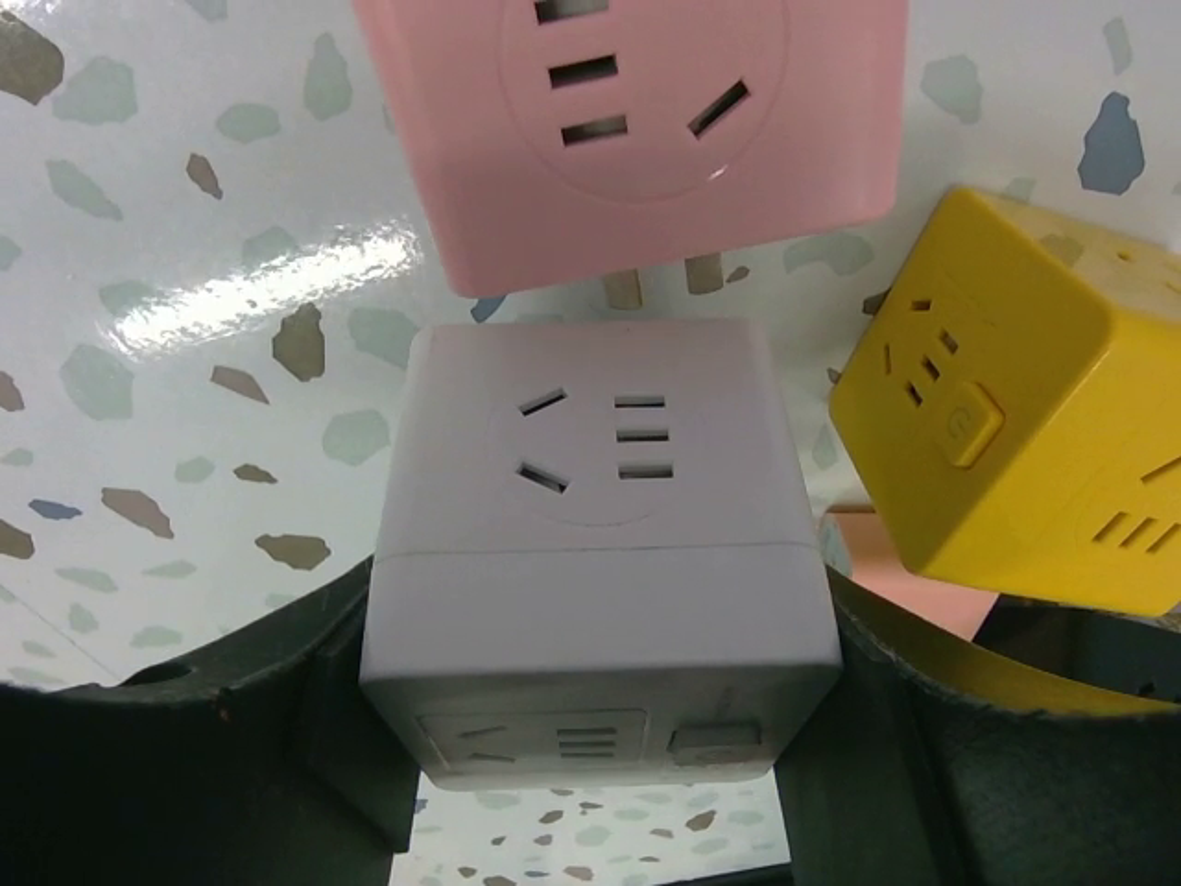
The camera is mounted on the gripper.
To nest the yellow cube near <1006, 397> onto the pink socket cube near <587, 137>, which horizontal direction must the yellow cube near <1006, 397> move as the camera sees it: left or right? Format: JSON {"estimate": "left"}
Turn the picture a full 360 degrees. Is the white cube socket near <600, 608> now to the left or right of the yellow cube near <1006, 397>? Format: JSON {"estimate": "left"}
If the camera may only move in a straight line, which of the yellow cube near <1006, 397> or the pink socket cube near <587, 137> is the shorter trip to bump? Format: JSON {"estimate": "the pink socket cube"}
